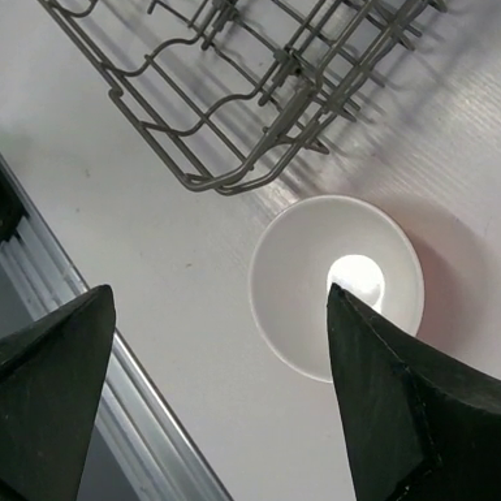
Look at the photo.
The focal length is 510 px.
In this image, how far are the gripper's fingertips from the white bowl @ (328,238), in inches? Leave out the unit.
8.6
